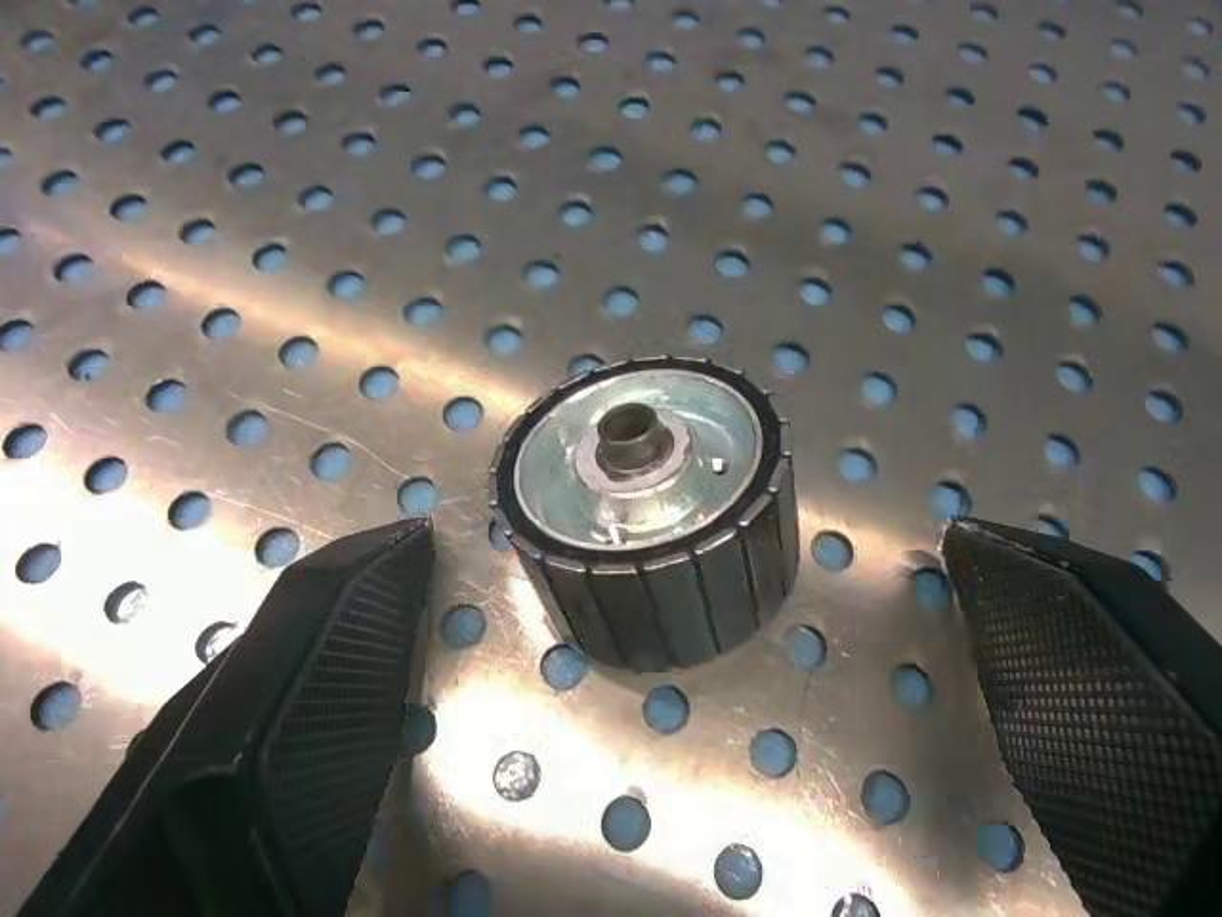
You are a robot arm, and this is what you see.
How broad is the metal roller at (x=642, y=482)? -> Approx. 3.5 cm.
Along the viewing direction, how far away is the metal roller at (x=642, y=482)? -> Approx. 9.2 cm.
